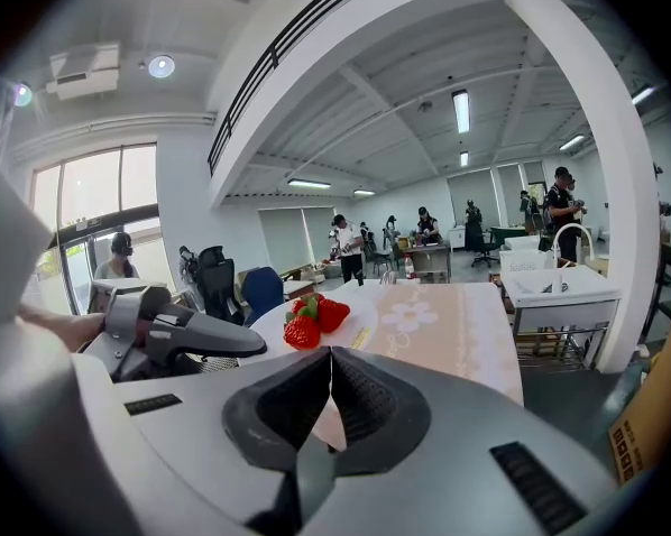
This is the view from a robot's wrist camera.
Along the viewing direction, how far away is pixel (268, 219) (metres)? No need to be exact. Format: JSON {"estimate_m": 4.3}
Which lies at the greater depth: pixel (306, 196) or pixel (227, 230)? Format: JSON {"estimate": "pixel (306, 196)"}
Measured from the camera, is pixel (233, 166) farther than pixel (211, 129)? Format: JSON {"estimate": false}
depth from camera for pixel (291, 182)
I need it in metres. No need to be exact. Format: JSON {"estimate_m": 3.1}
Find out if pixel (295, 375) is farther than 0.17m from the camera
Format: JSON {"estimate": false}
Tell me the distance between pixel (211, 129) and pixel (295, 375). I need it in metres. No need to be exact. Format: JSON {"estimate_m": 5.4}
